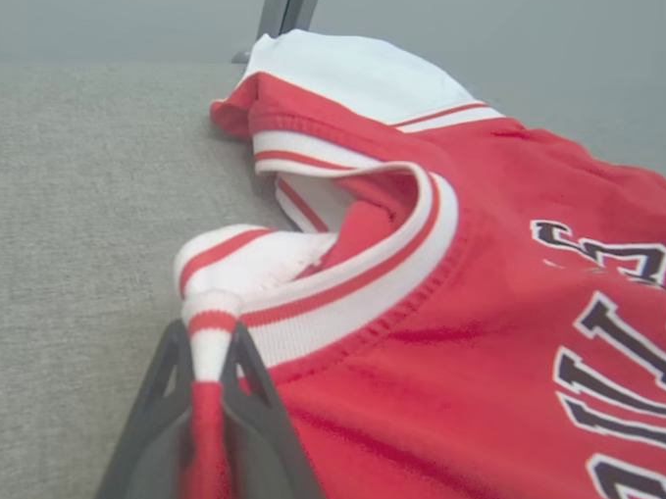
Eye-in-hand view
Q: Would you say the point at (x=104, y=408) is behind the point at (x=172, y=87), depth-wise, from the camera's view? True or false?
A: False
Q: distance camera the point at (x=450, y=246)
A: 15.0 centimeters
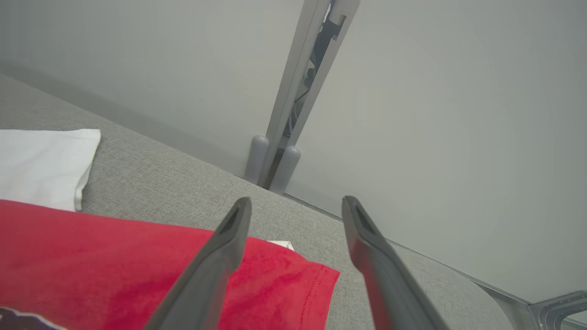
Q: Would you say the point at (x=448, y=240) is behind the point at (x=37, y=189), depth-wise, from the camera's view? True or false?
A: True
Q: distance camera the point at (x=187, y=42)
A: 39.6 centimeters
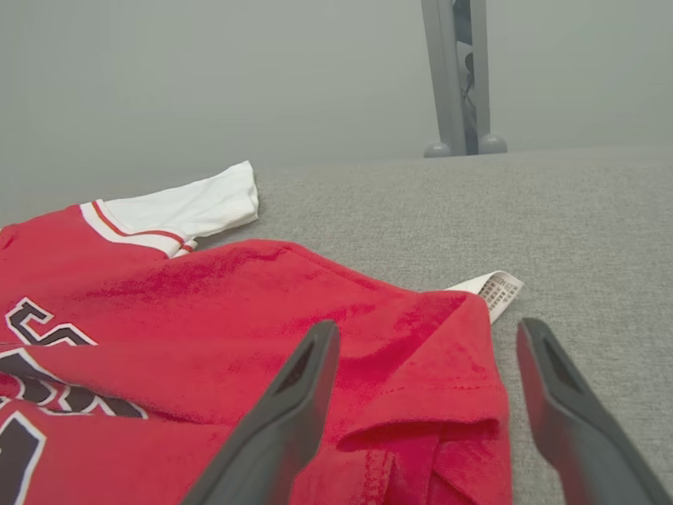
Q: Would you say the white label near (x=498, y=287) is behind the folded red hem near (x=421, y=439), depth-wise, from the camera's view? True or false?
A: True
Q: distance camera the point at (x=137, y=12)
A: 59.6 centimeters
